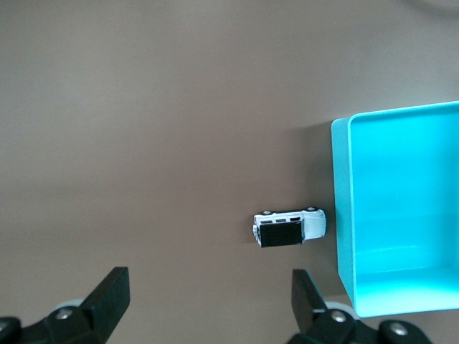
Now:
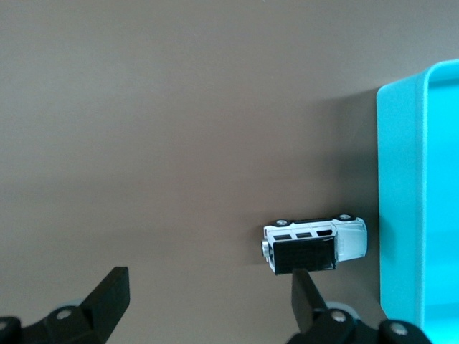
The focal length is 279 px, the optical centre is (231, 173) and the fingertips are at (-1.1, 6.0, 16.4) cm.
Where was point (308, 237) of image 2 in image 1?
[283, 222]
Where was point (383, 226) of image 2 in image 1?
[337, 215]
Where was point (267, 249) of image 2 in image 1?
[256, 230]
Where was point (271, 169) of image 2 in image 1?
[259, 175]
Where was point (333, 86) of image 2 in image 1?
[302, 119]
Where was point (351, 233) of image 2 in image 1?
[313, 220]
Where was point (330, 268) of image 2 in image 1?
[298, 243]
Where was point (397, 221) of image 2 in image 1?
[343, 212]
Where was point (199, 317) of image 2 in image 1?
[205, 282]
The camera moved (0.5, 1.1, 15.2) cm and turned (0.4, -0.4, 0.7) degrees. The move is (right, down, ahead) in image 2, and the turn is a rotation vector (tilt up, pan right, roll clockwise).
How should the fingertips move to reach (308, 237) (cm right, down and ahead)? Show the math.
In image 1: (283, 222)
Lens distortion: small
Corrected for the turn = (283, 222) rotated by (-0.4, 0.4, -0.7) degrees = (286, 223)
Parallax in x = 286 - 308 = -22 px
Pixels from centre = 286 - 231 = 55 px
Depth = (focal length * move right - pixels from centre * move ahead) / parallax = (279 * 0.5 - 55 * 15.2) / (-22) = (139.5 - 836) / (-22) = -696.5 / (-22) = 31.7 cm
Right of the camera: about 8.8 cm
Down from the camera: about 7.4 cm
From the fingertips = (right, down, depth) - fingertips = (8.8, 7.4, 31.7) - (-1.1, 6.0, 16.4) = (9.9, 1.4, 15.3) cm
Would the fingertips close on that exact spot? no
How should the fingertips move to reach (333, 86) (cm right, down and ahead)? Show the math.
In image 1: (302, 119)
Lens distortion: small
Corrected for the turn = (302, 119) rotated by (-0.4, 0.4, -0.7) degrees = (303, 120)
Parallax in y = 120 - 86 = 34 px
Pixels from centre = 120 - 173 = -53 px
Depth = (focal length * move down - pixels from centre * move ahead) / parallax = (279 * 1.1 - (-53) * 15.2) / 34 = (306.9 - (-805.6)) / 34 = 1112.5 / 34 = 32.7 cm
Right of the camera: about 12.0 cm
Down from the camera: about -10.3 cm
From the fingertips = (right, down, depth) - fingertips = (12.0, -10.3, 32.7) - (-1.1, 6.0, 16.4) = (13.1, -16.3, 16.3) cm
Would the fingertips close on that exact spot? no
